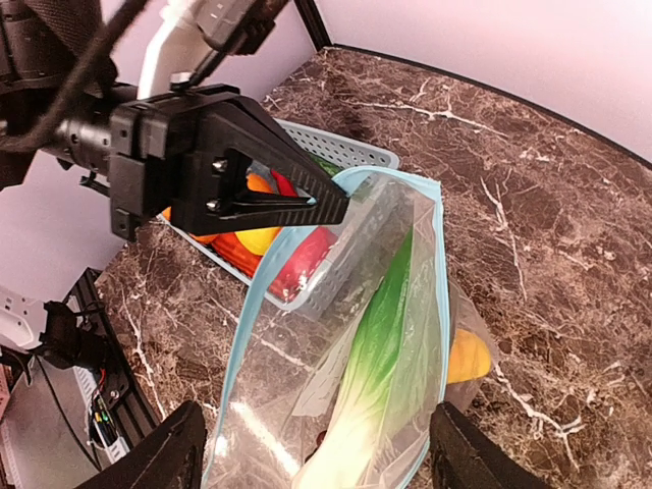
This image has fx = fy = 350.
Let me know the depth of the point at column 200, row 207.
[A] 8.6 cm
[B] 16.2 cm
B
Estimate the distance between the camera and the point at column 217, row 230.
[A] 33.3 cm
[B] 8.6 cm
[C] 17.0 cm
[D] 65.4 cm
C
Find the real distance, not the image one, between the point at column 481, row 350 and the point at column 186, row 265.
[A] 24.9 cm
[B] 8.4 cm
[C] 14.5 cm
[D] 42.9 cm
D
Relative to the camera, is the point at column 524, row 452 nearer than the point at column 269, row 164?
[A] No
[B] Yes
A
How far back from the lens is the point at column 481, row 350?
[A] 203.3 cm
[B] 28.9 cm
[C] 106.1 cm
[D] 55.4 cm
B
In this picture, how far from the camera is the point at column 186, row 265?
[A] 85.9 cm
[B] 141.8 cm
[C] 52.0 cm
C
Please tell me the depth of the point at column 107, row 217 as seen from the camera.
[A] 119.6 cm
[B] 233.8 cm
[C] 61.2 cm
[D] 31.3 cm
C
